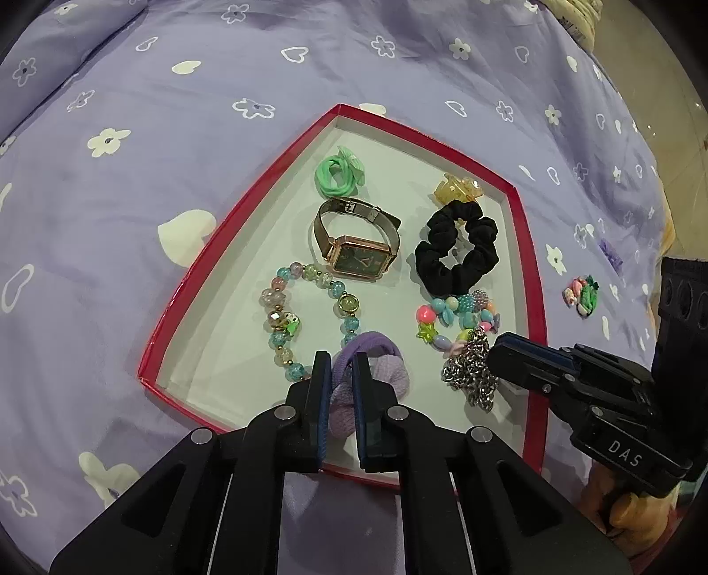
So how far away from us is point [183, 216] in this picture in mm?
From where the picture was taken, point [183, 216] is about 146 mm away.
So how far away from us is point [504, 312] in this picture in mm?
From where the picture was taken, point [504, 312] is about 186 mm away.
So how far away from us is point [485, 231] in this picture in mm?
From where the picture was taken, point [485, 231] is about 181 mm away.
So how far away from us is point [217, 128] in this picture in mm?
From where the picture was taken, point [217, 128] is about 184 mm away.
